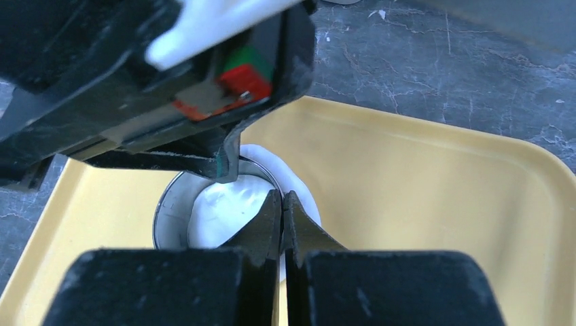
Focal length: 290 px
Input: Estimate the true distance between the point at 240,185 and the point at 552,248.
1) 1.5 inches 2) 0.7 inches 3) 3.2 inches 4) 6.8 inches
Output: 4
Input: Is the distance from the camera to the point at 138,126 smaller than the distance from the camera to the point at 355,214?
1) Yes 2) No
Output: 1
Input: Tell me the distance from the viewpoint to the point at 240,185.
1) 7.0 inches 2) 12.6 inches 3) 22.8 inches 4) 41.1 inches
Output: 1
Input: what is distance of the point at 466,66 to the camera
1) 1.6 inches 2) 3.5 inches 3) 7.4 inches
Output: 3
